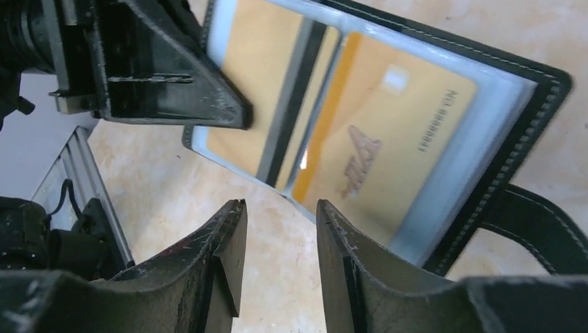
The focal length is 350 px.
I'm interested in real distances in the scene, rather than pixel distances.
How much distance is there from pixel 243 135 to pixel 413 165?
3.46 inches

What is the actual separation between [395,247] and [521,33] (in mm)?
194

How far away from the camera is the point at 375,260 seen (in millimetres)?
85

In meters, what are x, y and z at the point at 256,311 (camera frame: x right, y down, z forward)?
(-0.032, 0.125, 0.302)

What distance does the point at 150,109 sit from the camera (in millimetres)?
196

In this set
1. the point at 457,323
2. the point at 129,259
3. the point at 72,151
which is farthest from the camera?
the point at 72,151

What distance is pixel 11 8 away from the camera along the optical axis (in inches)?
8.01

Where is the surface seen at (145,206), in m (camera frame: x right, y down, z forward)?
(-0.193, 0.051, 0.447)

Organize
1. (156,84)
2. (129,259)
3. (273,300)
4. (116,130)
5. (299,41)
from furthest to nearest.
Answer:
1. (116,130)
2. (129,259)
3. (273,300)
4. (156,84)
5. (299,41)

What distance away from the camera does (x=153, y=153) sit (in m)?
0.473

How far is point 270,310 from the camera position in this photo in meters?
0.293

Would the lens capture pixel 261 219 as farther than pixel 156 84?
Yes

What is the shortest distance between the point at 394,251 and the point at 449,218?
0.027 meters

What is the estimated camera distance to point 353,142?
0.154 m

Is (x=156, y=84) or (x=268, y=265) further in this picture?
(x=268, y=265)

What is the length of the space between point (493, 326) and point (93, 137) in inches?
26.90

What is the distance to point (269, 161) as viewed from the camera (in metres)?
0.181

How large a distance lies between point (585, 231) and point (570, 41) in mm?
121

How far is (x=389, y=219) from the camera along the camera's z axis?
14.9 cm

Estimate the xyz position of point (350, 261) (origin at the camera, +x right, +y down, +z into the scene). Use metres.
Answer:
(0.013, 0.023, 0.084)

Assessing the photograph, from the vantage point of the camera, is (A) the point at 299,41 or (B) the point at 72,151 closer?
(A) the point at 299,41

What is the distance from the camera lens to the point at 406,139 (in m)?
0.140

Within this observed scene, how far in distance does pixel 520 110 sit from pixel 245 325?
272 mm
